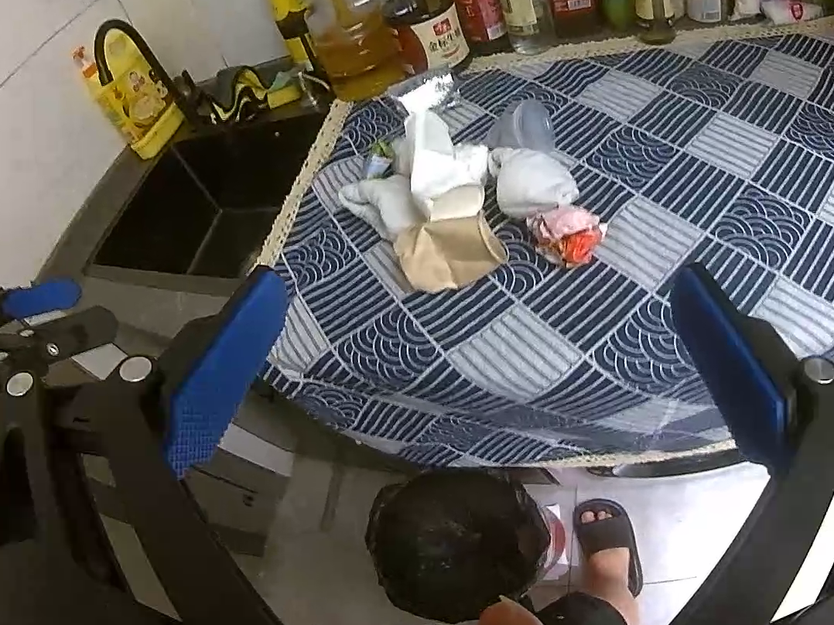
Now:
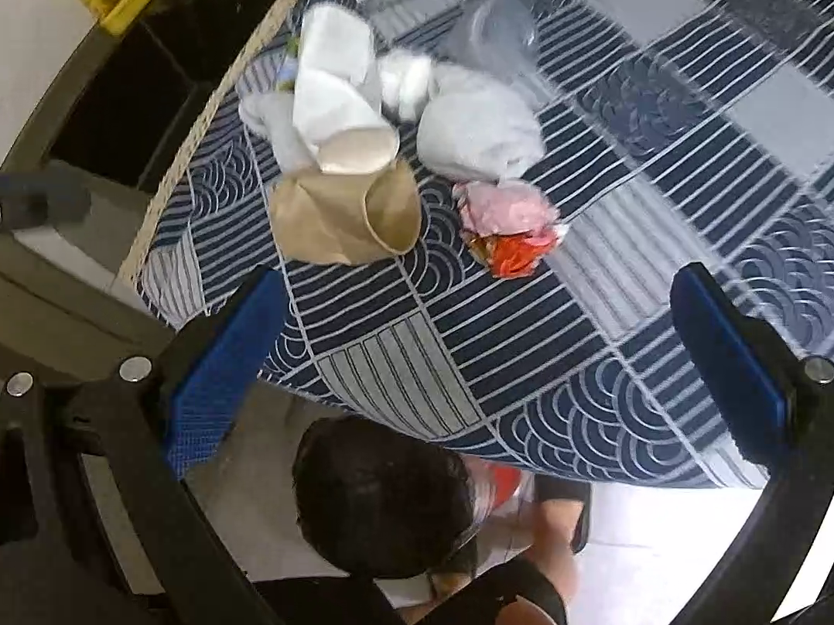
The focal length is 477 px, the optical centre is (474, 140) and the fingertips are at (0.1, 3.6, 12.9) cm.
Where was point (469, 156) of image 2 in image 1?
[538, 194]
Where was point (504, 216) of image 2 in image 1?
[570, 221]
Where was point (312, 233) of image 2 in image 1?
[431, 266]
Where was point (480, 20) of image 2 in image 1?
[517, 114]
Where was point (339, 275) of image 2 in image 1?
[450, 297]
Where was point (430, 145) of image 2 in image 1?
[509, 192]
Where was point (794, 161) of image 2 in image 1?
[737, 167]
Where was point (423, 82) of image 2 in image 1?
[484, 162]
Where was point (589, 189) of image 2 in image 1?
[612, 208]
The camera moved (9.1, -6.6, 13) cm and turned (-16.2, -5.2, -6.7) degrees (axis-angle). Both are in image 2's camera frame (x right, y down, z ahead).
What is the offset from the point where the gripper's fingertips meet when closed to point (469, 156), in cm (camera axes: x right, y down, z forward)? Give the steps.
Same point in image 1: (538, 194)
Lens distortion: small
With the camera's turn undone = (538, 194) rotated by (16.2, 5.2, 6.7) degrees = (585, 68)
Shift in x = 585 - 469 = 116 px
Pixels from centre = 585 - 474 = 111 px
Depth = (focal length · move right - pixels from centre · move ahead) / shift = (477 · 9.1 - 111 · 13) / 116 = (4340.7 - 1443) / 116 = 2897.7 / 116 = 25.0 cm
Right of the camera = (x - centre x) · depth / focal length = (469 - 474) · 25.0 / 477 = -0.3 cm
Down from the camera = (y - centre y) · depth / focal length = (156 - 140) · 25.0 / 477 = 0.8 cm
From the fingertips = (right, down, depth) - fingertips = (-0.3, 0.8, 25.0) - (0.1, 3.6, 12.9) = (-0.4, -2.8, 12.1) cm
Between the fingers? no
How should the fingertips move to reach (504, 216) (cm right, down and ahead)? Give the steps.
Same point in image 1: (570, 221)
Lens distortion: small
With the camera's turn undone = (570, 221) rotated by (16.2, 5.2, 6.7) degrees = (612, 99)
Shift in y = 99 - 216 = -117 px
Pixels from centre = 99 - 140 = -41 px
Depth = (focal length · move down - pixels from centre · move ahead) / shift = (477 · (-6.6) - (-41) · 13) / (-117) = (-3148.2 - (-533)) / (-117) = -2615.2 / (-117) = 22.4 cm
Right of the camera = (x - centre x) · depth / focal length = (504 - 474) · 22.4 / 477 = 1.4 cm
Down from the camera = (y - centre y) · depth / focal length = (216 - 140) · 22.4 / 477 = 3.6 cm
From the fingertips = (right, down, depth) - fingertips = (1.4, 3.6, 22.4) - (0.1, 3.6, 12.9) = (1.3, 0.0, 9.5) cm
Between the fingers? no
